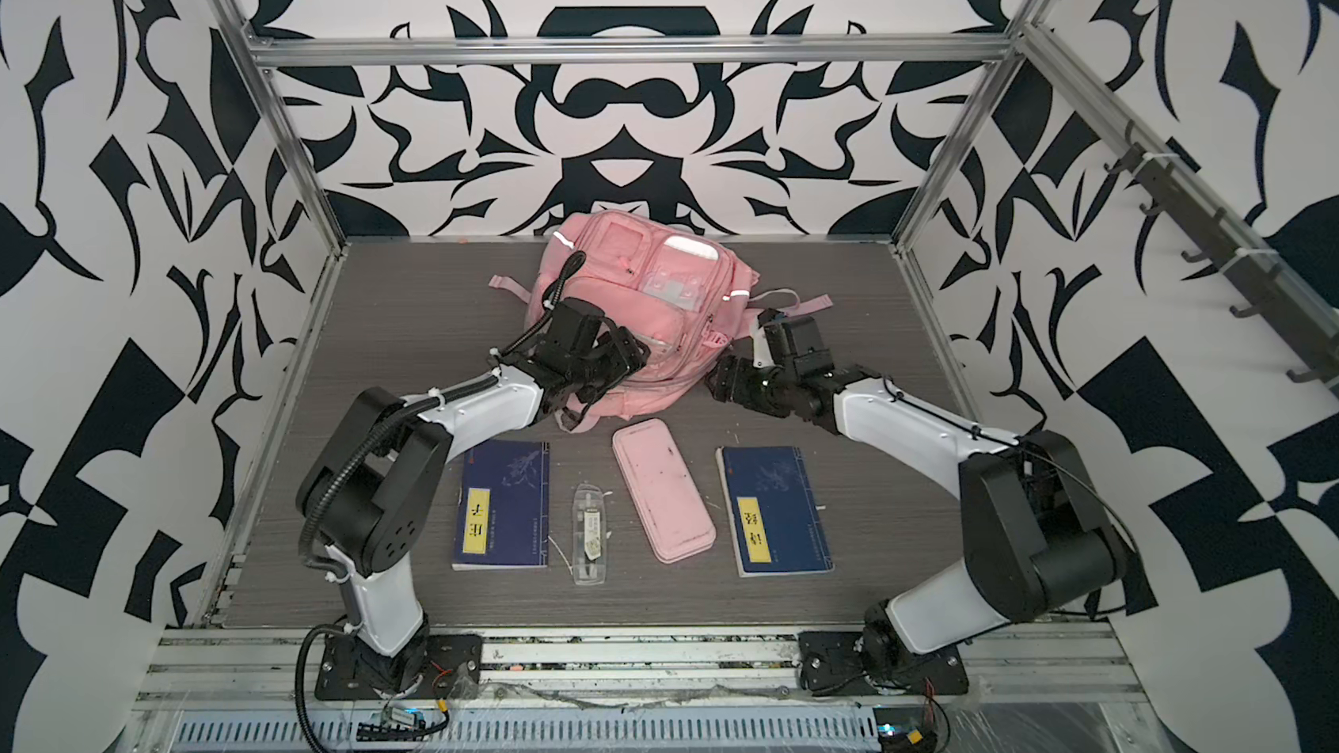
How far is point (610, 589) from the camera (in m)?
0.820
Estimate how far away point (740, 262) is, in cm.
114.5
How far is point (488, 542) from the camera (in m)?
0.838
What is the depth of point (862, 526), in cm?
86.2
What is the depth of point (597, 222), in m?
1.196
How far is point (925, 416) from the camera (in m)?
0.567
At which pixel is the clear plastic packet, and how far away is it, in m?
(588, 503), 0.885 m
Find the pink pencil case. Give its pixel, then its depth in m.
(675, 518), 0.856 m
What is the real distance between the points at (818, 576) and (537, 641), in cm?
39.3
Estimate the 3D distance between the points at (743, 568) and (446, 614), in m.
0.406
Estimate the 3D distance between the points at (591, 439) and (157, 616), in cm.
60.9
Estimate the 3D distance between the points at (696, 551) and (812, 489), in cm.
21.4
